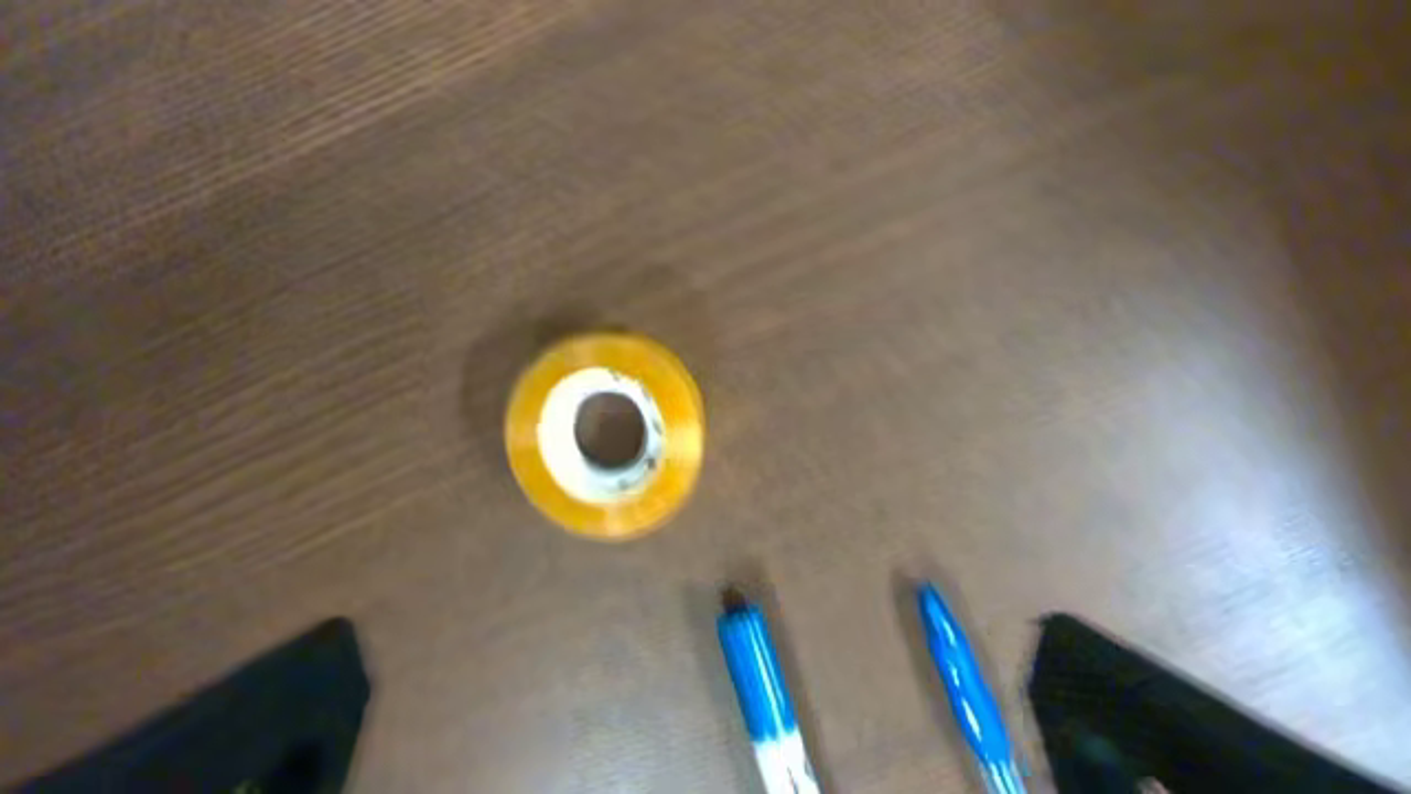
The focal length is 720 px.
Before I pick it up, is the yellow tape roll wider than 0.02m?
Yep.
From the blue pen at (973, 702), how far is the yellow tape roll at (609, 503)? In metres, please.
0.123m.
